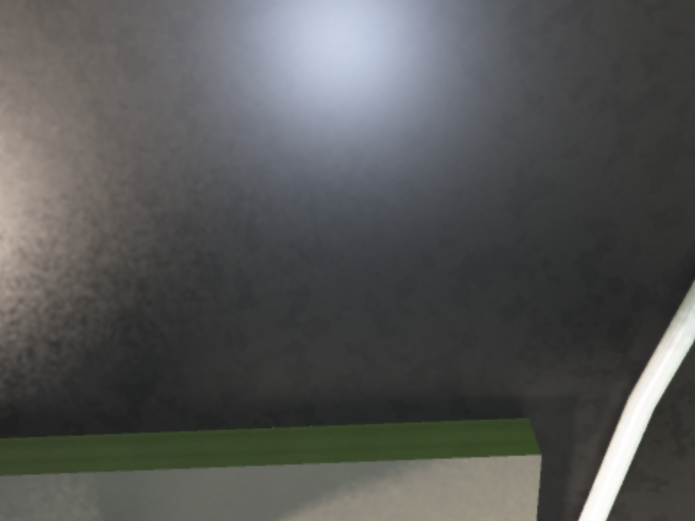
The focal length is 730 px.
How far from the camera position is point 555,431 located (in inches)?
4.65

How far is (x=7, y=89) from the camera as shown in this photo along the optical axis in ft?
0.317

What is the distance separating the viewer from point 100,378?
115 millimetres

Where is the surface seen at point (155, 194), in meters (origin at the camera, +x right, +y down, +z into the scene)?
(-0.026, -0.009, 0.102)

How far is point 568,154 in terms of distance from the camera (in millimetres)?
99

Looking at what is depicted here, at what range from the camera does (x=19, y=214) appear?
10.4cm

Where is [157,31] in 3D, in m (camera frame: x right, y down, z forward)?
(-0.024, -0.029, 0.093)

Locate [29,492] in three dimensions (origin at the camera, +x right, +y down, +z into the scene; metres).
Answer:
(-0.048, 0.035, 0.112)

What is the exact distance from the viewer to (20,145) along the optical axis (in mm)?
100

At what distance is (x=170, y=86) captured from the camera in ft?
0.316

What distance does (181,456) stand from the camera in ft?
0.370

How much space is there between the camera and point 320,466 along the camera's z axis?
110 mm
